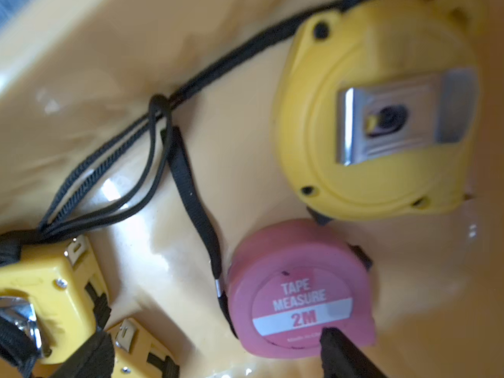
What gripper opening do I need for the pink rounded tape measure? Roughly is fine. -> 6 centimetres
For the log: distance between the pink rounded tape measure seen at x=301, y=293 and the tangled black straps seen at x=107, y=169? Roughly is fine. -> 9 centimetres
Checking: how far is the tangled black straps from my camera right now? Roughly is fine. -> 10 centimetres
